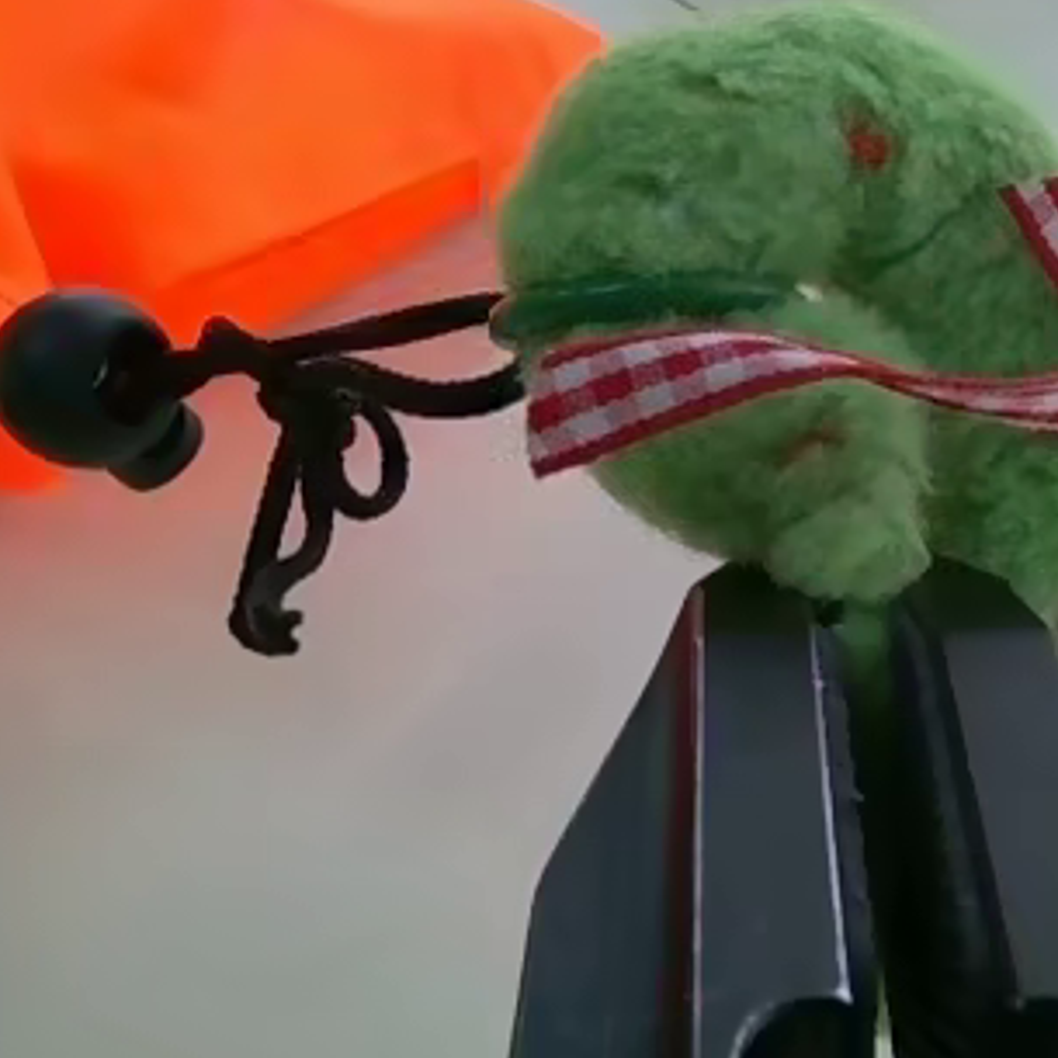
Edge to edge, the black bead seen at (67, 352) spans 2.1 centimetres.
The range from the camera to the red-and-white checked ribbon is 9.1 centimetres.
